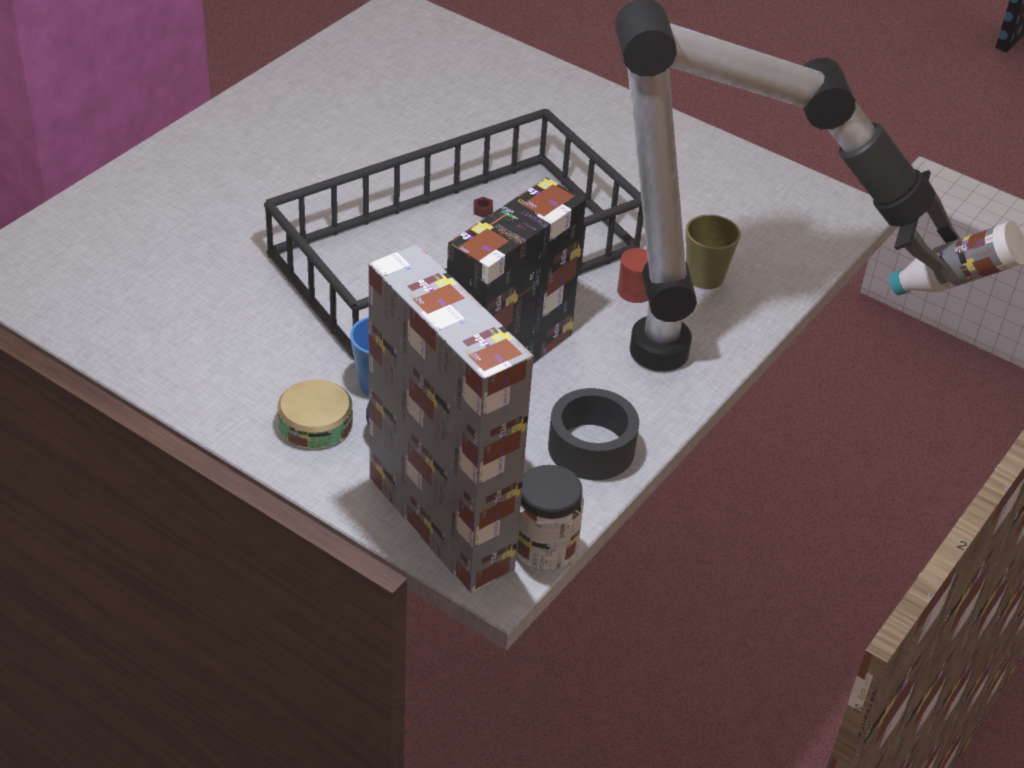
Input: Okay, the cylinder near <632, 276> versus the box near <447, 415>: which one's closer to the camera?
Output: The box
Input: Compute the depth of the can near <315, 413> in camera coordinates.
Output: 186 cm
Input: For this image, is pixel <880, 299> less than 200 cm away from the camera? True or false?
Output: False
Input: Ranking pixel <685, 264> and pixel <684, 198> by distance from the camera, which comes out farther?
Output: Pixel <684, 198>
